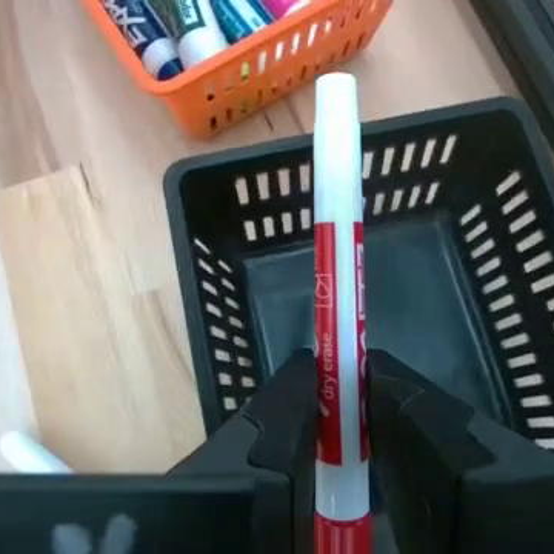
(1) To make the blue marker near 146,39 as far from the camera as the red marker near 342,514, which way would the blue marker near 146,39 need to move, toward the camera or away from the camera?
(1) away from the camera
(2) toward the camera
Solution: 2
(2) In a depth visualization where nearer surfaces are drawn brighter, which would appear darker, the red marker near 342,514 or the blue marker near 146,39?
(1) the red marker
(2) the blue marker
Solution: 2
(3) Want the black basket near 490,310 farther from the image centre? Push it from which side, left or right?
(1) right
(2) left
Solution: 2
(4) Because of the blue marker near 146,39, which side of the frame is the safe lane, right or left?
(1) left
(2) right
Solution: 2
(5) Would the centre of the photo get closer to the blue marker near 146,39 if the blue marker near 146,39 were nudged slightly leftward?
(1) no
(2) yes
Solution: 1
